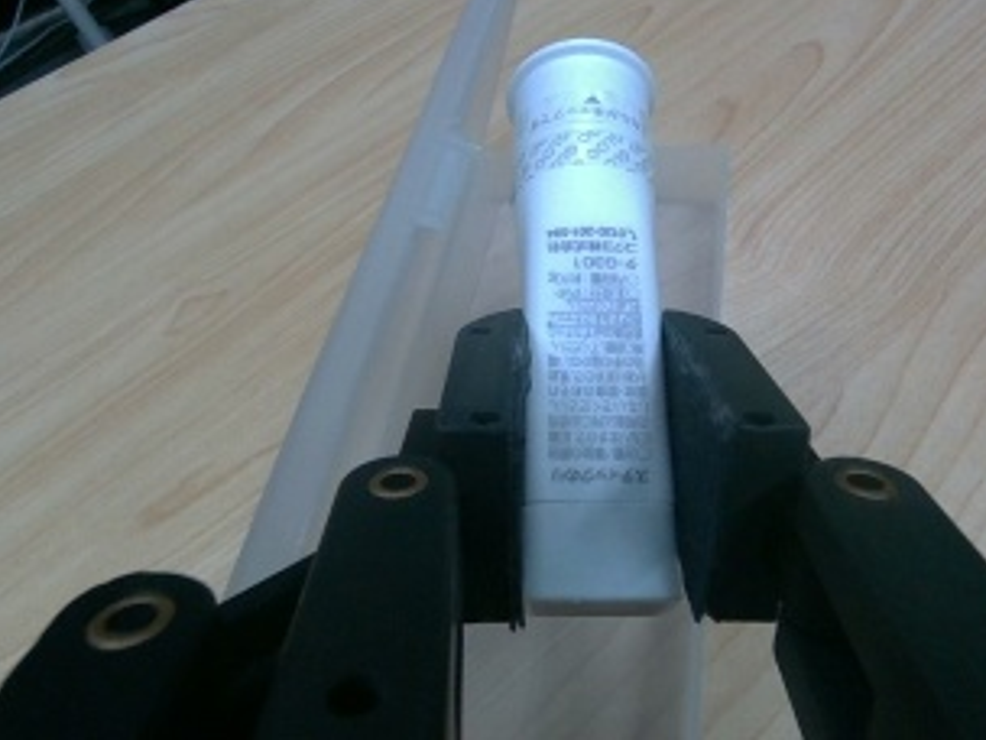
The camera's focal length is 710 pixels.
A grasp on the small silver tube near x=585, y=309 requires a jaw opening of about 18 millimeters.
The small silver tube near x=585, y=309 sits 100 millimeters from the camera.
